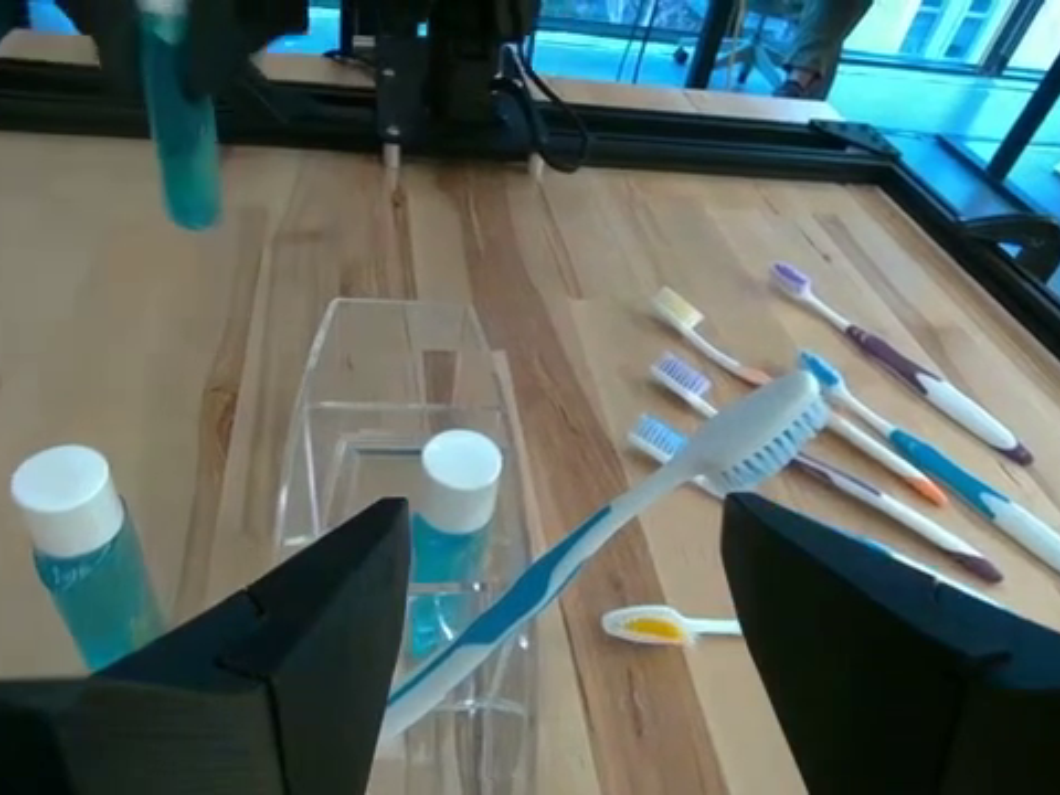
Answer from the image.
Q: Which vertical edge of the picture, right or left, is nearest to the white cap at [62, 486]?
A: left
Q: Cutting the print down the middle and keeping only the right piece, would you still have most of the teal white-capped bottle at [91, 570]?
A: no
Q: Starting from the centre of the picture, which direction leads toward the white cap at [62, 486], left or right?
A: left
